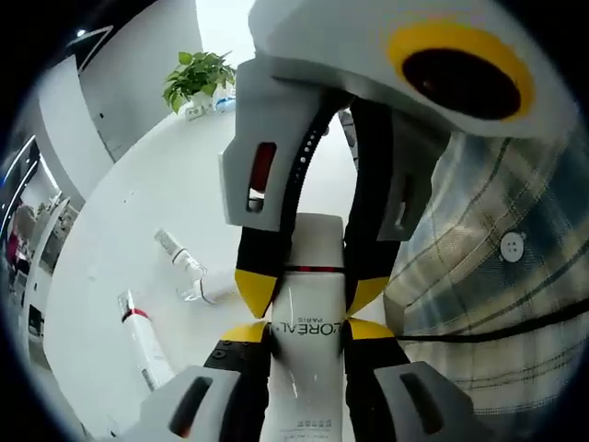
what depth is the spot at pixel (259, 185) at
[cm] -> about 6.7 cm
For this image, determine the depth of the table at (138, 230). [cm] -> about 29.5 cm
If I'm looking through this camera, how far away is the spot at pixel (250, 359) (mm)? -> about 65 mm
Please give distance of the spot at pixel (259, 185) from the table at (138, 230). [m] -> about 0.397 m
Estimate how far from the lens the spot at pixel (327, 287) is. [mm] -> about 101 mm
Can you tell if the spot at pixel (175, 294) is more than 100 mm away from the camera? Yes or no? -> yes
